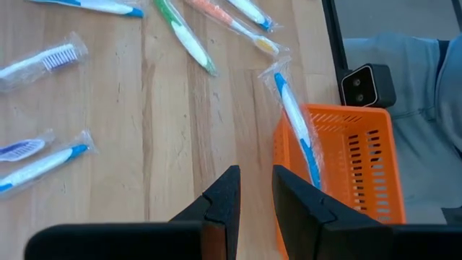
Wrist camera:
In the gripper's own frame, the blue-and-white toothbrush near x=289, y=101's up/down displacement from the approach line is 1.3 cm up.
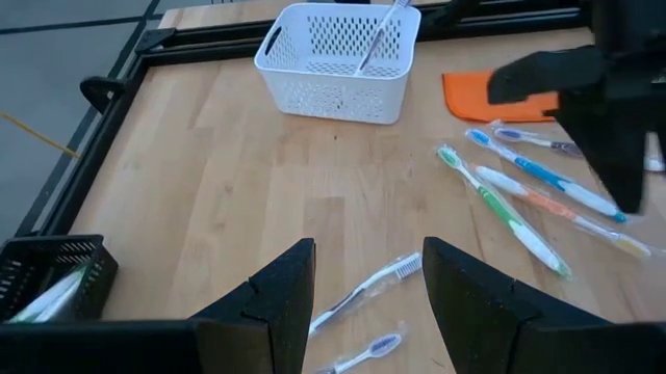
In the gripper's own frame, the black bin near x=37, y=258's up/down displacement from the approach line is 14.1 cm down.
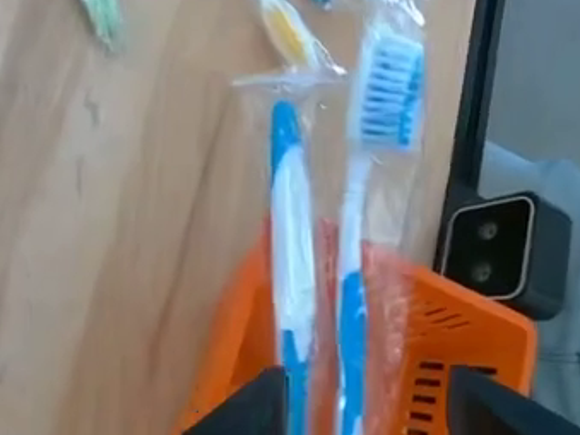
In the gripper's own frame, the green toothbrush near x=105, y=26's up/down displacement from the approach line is 7.5 cm up.
